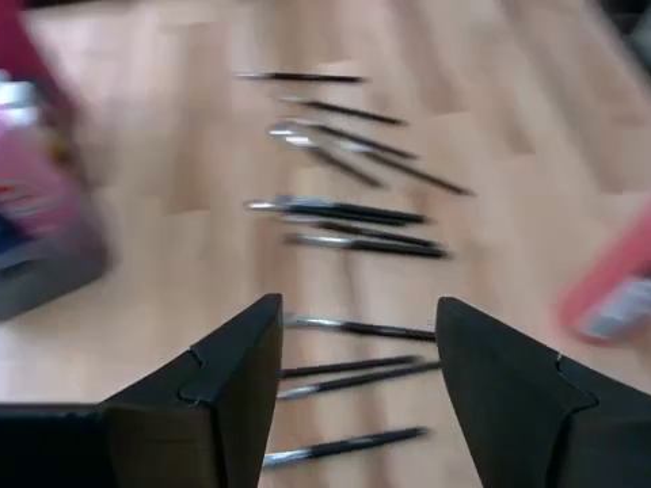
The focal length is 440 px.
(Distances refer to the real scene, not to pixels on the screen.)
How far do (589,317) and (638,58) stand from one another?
0.329 meters

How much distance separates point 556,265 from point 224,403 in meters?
0.352

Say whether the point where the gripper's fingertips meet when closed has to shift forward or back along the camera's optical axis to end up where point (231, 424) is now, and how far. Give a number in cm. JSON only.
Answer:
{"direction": "back", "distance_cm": 4.4}

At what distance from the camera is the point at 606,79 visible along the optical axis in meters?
0.449

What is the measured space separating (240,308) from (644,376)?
299mm

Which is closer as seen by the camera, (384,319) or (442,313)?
(442,313)

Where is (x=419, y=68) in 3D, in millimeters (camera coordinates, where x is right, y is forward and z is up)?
(102, 478, 191)

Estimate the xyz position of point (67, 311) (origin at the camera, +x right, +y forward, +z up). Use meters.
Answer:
(-0.218, 0.366, -0.057)

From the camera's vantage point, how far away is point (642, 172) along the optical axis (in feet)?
1.275

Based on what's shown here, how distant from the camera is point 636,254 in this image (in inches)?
9.28

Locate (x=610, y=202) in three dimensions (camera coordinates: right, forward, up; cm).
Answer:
(24.5, 37.6, 3.5)

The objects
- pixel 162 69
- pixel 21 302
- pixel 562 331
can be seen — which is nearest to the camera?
pixel 562 331

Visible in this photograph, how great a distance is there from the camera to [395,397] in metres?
0.311

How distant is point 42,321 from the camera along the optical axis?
0.362 metres

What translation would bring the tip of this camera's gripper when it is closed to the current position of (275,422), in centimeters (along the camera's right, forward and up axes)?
(-4.4, 20.0, -10.6)

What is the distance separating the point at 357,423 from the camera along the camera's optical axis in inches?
11.98

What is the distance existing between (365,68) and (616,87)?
0.255 m

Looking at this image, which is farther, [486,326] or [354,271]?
[354,271]

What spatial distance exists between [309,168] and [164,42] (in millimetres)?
281

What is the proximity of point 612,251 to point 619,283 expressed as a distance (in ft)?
0.065

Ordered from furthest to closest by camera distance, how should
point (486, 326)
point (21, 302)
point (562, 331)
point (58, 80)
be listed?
point (58, 80)
point (21, 302)
point (562, 331)
point (486, 326)

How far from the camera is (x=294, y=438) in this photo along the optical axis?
0.302 meters

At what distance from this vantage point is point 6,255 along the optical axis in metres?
0.307

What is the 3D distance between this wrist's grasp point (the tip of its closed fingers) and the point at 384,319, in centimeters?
23.8

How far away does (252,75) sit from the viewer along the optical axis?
19.50 inches

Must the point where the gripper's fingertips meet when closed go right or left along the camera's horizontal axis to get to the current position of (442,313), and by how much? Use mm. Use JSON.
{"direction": "right", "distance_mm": 19}

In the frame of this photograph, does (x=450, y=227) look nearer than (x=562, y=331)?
No
